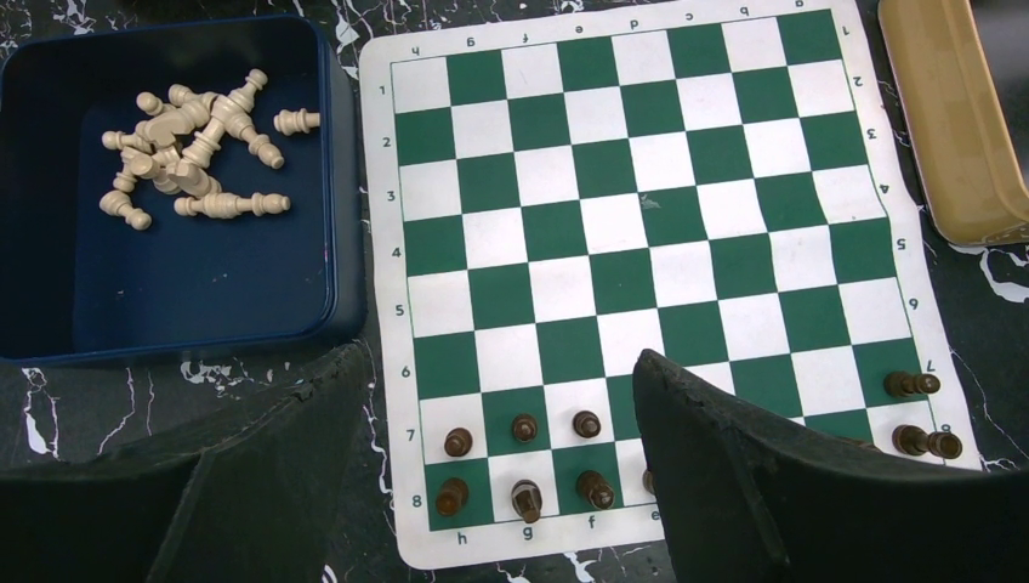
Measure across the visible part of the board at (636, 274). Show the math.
Physical size ≈ 33.2 cm
Edges: (378, 307), (919, 239)
Apparent size = sqrt((919 - 378)^2 + (307 - 239)^2) = 545 px
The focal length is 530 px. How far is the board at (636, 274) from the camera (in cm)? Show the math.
Depth = focal length * physical size / apparent size = 530 * 33.2 / 545 = 32.3 cm
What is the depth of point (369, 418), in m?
0.309
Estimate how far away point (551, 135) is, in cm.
33.5
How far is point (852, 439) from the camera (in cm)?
29.3
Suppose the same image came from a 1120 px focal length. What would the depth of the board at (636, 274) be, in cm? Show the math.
Depth = focal length * physical size / apparent size = 1120 * 33.2 / 545 = 68.2 cm
